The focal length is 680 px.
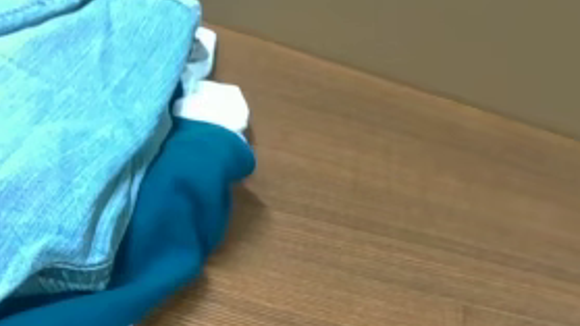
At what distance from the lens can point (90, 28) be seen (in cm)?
46.4

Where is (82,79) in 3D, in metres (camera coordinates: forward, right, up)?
(0.416, -0.118, 0.048)

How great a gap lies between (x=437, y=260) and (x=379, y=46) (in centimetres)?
25.8

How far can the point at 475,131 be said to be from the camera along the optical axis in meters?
0.573

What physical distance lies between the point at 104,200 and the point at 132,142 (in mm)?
45

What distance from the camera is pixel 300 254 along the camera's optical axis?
389 millimetres

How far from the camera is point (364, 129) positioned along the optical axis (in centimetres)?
52.8

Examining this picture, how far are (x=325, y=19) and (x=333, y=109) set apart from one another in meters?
0.103

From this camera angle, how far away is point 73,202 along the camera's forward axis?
0.305 m

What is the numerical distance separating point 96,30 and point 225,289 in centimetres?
20.8

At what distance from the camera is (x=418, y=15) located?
584 mm

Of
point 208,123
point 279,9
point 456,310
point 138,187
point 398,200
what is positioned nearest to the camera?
point 138,187

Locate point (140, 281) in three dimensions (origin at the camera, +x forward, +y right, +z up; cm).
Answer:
(31.1, -6.3, -5.2)

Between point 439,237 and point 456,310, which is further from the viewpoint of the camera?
point 439,237

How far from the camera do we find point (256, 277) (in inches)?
14.39

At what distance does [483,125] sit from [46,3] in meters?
0.357

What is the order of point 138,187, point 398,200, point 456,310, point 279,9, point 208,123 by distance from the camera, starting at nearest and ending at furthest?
point 138,187 → point 456,310 → point 208,123 → point 398,200 → point 279,9

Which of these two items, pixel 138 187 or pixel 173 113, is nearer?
pixel 138 187

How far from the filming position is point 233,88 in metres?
0.491

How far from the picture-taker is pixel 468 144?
551mm

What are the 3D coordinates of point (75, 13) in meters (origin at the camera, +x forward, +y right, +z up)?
(0.476, -0.139, 0.100)

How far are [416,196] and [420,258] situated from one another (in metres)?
0.068
